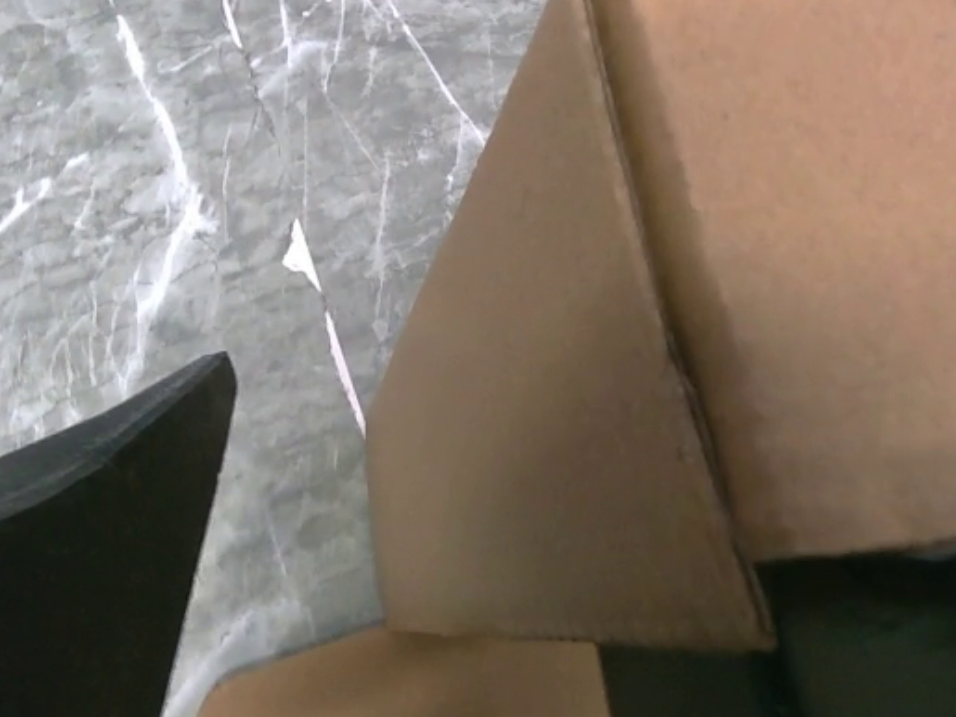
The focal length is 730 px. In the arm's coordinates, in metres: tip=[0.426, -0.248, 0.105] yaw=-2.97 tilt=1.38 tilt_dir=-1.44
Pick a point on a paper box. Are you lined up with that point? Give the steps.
Paper box: pixel (795, 212)
Where the gripper would land if lowered straight down: (348, 478)
Gap right in the image ≈ 0.021 m
Gap up in the image ≈ -0.019 m, ignoring height (the point only appears above the landing spot because of the viewpoint)
Image right, in the arm's axes = (cos(yaw), sin(yaw)) = (cos(-2.97), sin(-2.97)) = (-0.985, -0.171)
Image up, in the arm's axes = (-sin(yaw), cos(yaw)) = (0.171, -0.985)
Move = gap right · image right + gap up · image up = 0.021 · (-0.985, -0.171) + (-0.019) · (0.171, -0.985) = (-0.024, 0.015) m
Target = tip + move = (0.426, -0.248) + (-0.024, 0.015) = (0.402, -0.233) m
Distance to move = √((-0.024)² + 0.015²) = 0.028 m
Lined up (within 0.02 m)? 0.028 ≥ 0.02, so no
